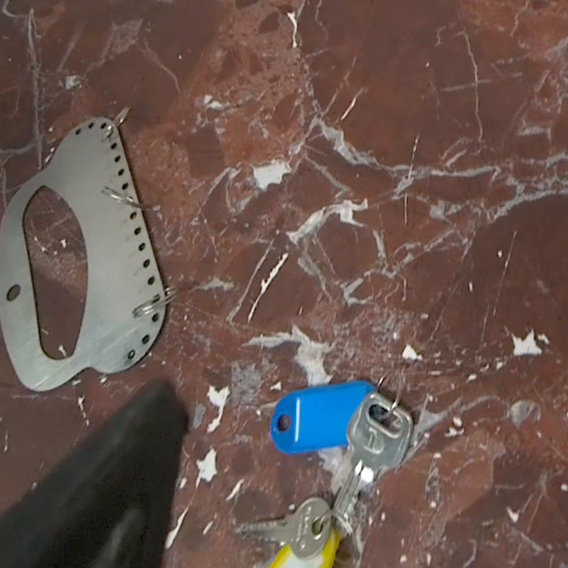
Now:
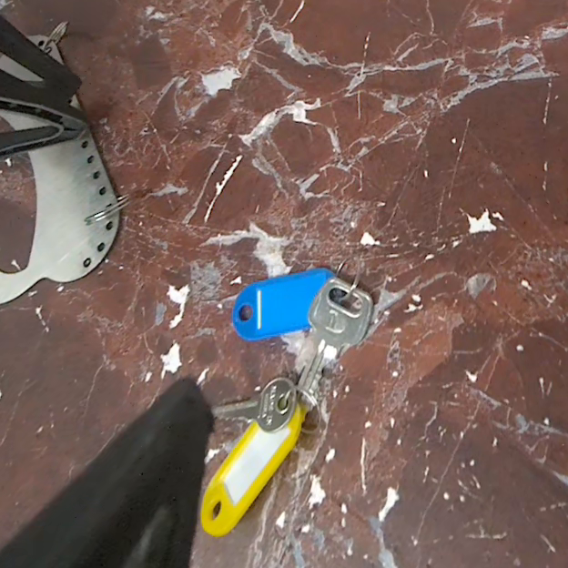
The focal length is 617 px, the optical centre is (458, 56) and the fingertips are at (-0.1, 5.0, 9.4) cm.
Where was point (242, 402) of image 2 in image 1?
[276, 521]
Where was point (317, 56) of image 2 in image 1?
[366, 156]
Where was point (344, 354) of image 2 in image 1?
[381, 477]
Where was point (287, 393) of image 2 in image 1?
[322, 516]
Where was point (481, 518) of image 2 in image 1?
out of view
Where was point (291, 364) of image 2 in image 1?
[327, 483]
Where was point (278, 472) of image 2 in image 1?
out of view
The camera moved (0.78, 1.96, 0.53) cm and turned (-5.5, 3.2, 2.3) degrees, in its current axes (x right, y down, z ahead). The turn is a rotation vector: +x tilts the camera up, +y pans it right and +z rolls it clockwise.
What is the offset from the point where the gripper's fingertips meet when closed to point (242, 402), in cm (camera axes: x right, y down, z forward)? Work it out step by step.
In image 1: (276, 521)
Lens distortion: small, but non-square pixels can throw off triangulation
Depth by eye: about 24.7 cm
Right of the camera: about -8.6 cm
Down from the camera: about 13.0 cm
Offset = (right, down, depth) - fingertips = (-8.6, 13.0, 24.7) - (-0.1, 5.0, 9.4) = (-8.5, 8.0, 15.3) cm
Would the fingertips close on that exact spot? no
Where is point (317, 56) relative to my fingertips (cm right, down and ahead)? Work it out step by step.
In image 1: (366, 156)
Lens distortion: small, but non-square pixels can throw off triangulation
Depth by eye: about 31.5 cm
Right of the camera = (x - centre x) * depth / focal length = (317 - 458) * 31.5 / 617 = -7.2 cm
Down from the camera = (y - centre y) * depth / focal length = (56 - 56) * 31.5 / 617 = 0.0 cm
Offset = (right, down, depth) - fingertips = (-7.2, 0.0, 31.5) - (-0.1, 5.0, 9.4) = (-7.1, -5.0, 22.1) cm
Would the fingertips close on that exact spot? no
